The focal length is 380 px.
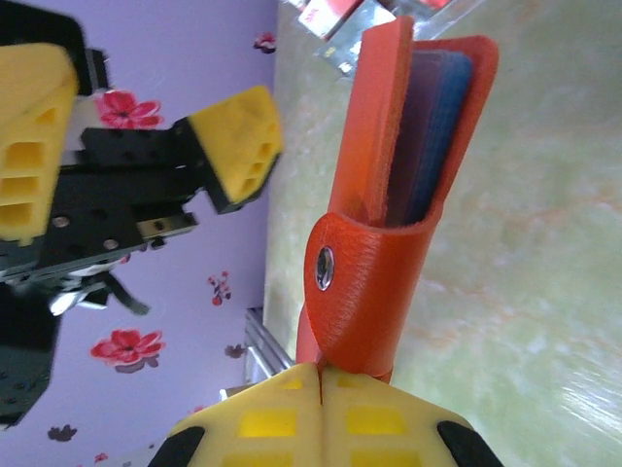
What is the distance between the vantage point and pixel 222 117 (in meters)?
0.207

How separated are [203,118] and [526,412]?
0.843 ft

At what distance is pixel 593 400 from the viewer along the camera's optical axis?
0.630 feet

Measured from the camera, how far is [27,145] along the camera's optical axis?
11.6 centimetres

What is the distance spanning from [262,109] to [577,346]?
20.6 cm

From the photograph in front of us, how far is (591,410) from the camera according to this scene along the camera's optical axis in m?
0.193

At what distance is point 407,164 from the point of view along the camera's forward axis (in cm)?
7.6

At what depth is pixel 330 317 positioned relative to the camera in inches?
3.19

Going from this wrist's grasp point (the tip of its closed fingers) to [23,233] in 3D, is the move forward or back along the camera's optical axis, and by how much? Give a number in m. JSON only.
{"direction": "forward", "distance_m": 0.038}

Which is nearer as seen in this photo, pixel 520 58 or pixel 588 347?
pixel 588 347

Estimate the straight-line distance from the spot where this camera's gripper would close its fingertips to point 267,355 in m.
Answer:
0.581

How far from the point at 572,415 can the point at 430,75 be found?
0.216 m

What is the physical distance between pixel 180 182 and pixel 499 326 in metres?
0.219

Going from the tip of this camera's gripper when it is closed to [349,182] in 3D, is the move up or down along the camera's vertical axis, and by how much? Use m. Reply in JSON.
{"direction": "up", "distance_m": 0.048}

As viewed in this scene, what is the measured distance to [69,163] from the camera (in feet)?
0.604

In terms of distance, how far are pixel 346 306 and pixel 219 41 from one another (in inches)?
26.67

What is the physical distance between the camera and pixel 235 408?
2.75 inches

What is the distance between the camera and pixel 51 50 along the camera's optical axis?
4.24 inches

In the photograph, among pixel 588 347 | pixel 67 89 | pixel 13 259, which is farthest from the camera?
pixel 588 347

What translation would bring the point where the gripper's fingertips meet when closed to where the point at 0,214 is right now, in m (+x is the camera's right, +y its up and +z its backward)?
(-0.107, 0.043, -0.032)

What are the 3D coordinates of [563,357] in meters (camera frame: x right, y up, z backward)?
(0.137, -0.068, -0.205)

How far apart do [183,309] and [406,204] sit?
69.0 cm

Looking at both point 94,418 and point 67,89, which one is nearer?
point 67,89

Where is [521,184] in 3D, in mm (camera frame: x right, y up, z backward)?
(125, 30, -226)

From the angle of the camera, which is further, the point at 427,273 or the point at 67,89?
the point at 427,273

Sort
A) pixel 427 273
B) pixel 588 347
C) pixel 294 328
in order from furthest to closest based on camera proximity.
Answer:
1. pixel 294 328
2. pixel 427 273
3. pixel 588 347

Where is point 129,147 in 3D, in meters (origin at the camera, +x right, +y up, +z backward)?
(-0.100, 0.047, -0.205)
